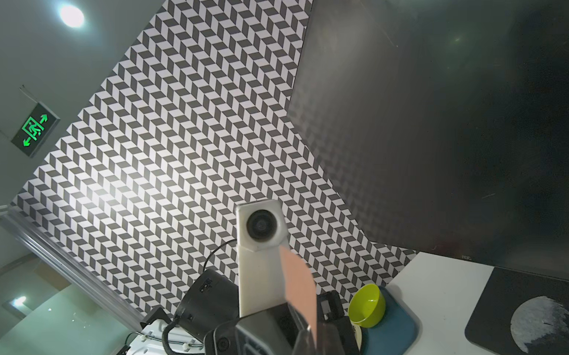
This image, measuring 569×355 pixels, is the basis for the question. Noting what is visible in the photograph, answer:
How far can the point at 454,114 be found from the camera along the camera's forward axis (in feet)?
0.65

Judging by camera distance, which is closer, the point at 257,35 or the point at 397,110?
the point at 397,110

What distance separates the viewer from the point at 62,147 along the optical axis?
692mm

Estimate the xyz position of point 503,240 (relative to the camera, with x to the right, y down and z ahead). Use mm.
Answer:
(206, 56, 220)

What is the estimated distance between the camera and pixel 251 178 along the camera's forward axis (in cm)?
68.7

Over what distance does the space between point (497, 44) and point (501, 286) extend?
1.460 ft

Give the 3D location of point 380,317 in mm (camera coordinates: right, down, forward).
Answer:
(231, 315, 565)

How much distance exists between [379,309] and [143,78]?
0.79 metres

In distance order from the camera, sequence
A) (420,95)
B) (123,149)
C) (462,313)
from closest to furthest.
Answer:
(420,95), (462,313), (123,149)

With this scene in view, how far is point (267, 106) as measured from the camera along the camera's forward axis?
0.67 m

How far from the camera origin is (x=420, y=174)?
270mm

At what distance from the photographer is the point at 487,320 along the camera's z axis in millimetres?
388

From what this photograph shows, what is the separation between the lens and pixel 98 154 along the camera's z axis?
2.269 feet

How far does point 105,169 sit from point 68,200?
0.14 m

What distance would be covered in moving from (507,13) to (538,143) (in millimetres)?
80

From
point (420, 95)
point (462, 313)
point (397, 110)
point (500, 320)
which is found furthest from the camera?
point (462, 313)

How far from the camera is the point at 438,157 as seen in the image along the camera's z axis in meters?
0.24

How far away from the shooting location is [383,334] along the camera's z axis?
1.759ft

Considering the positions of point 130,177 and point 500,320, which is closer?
point 500,320

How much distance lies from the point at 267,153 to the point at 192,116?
0.22m

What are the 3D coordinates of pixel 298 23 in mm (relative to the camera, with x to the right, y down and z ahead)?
(38, -352, 635)

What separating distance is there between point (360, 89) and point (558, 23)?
16.7 centimetres

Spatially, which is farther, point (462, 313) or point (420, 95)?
point (462, 313)
